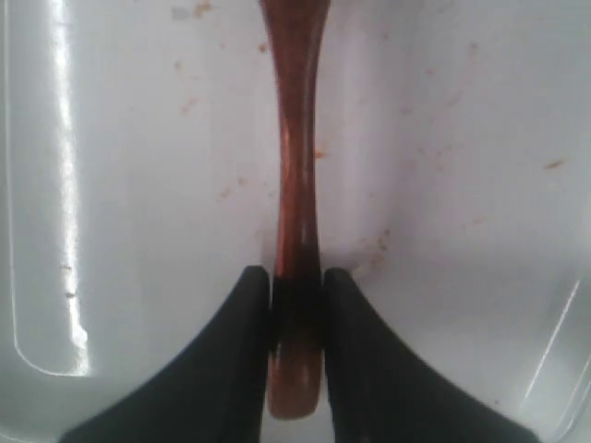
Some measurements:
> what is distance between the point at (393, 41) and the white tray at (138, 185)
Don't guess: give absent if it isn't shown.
77 mm
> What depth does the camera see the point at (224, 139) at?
121 mm
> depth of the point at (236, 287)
106 mm
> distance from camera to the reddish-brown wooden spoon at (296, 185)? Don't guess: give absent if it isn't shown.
103 mm
